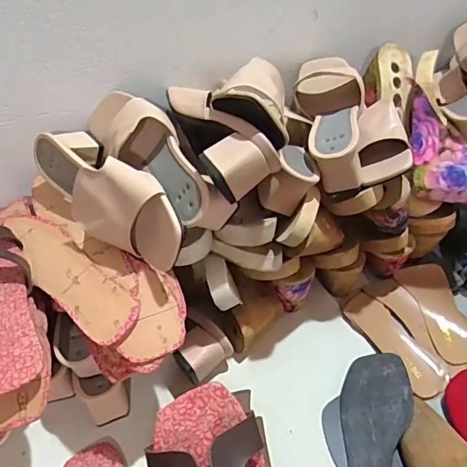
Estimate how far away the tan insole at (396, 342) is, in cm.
63.1
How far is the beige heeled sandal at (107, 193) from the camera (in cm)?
50.8
